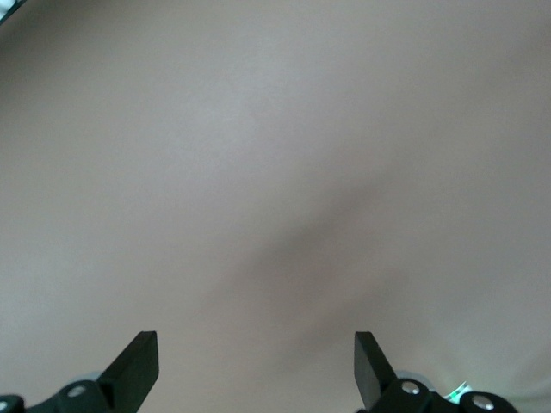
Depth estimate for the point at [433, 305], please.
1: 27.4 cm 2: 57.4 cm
2
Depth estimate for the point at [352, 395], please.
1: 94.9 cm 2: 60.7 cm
2
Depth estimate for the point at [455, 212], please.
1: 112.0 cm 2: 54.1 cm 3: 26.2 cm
2
